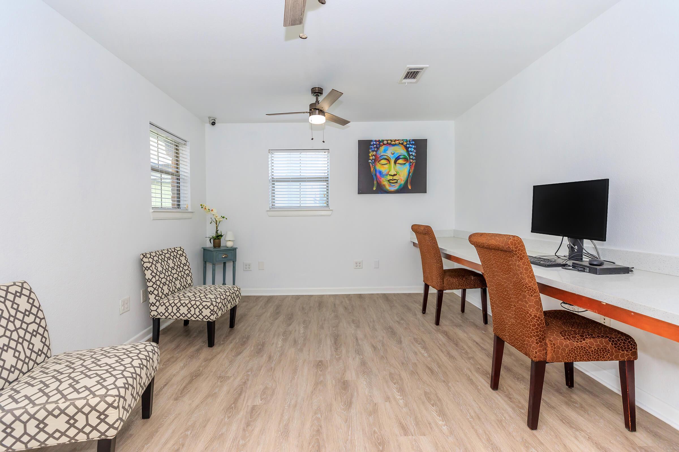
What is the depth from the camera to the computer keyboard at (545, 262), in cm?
196.9
